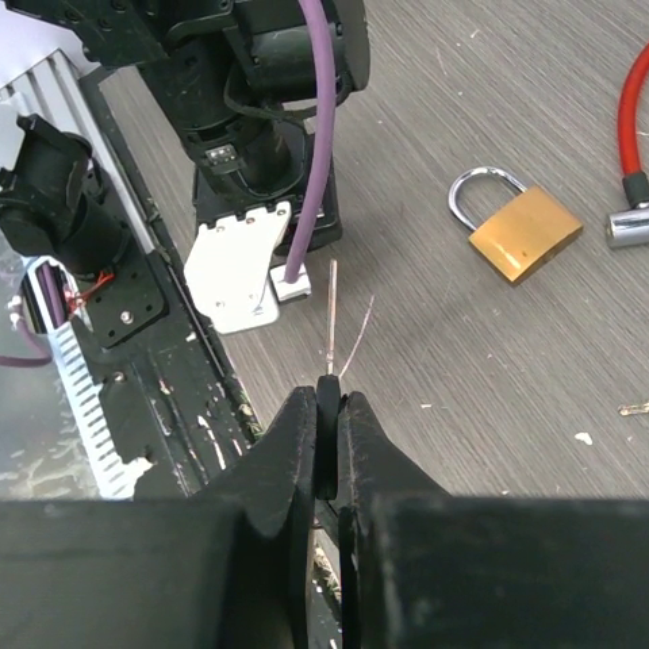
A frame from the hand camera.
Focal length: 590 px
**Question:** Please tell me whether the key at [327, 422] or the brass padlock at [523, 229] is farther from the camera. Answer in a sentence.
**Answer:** Between the key at [327, 422] and the brass padlock at [523, 229], the more distant from the lens is the brass padlock.

